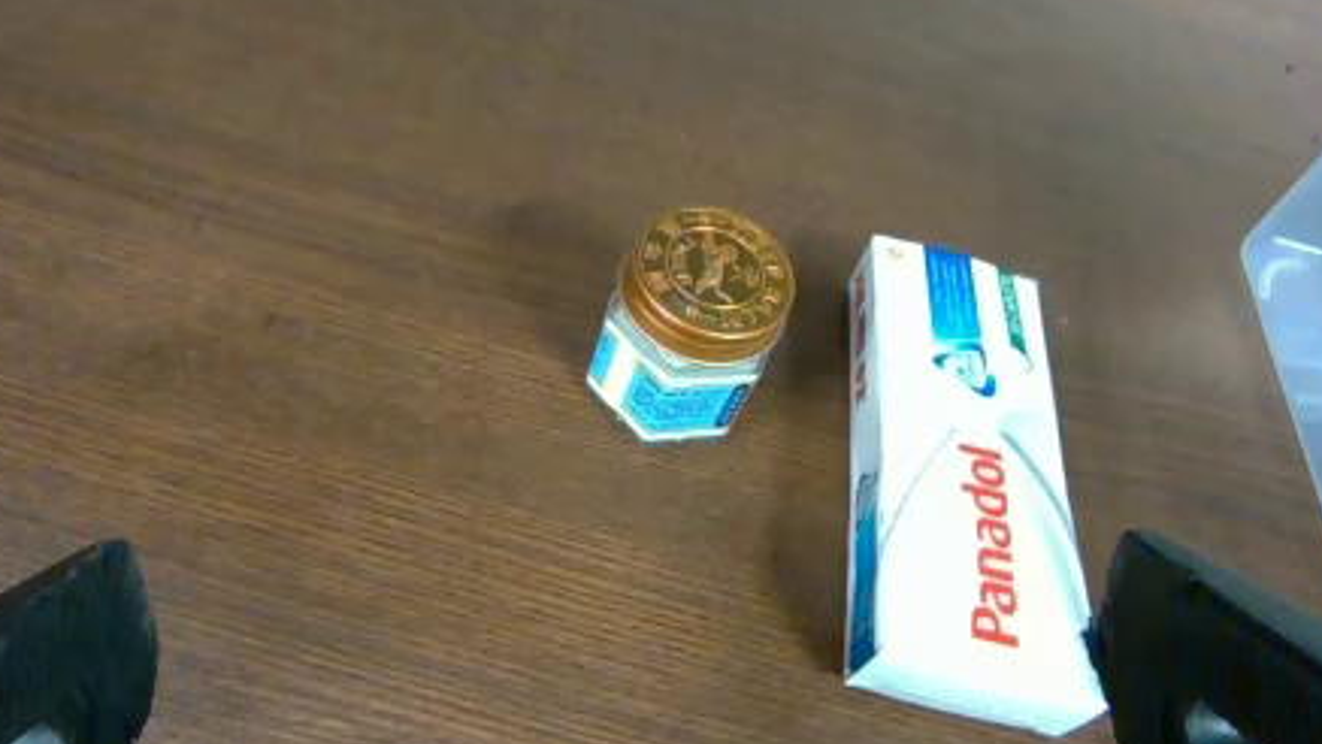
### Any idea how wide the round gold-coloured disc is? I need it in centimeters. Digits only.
3.7

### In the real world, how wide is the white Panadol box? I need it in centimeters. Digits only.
5.0

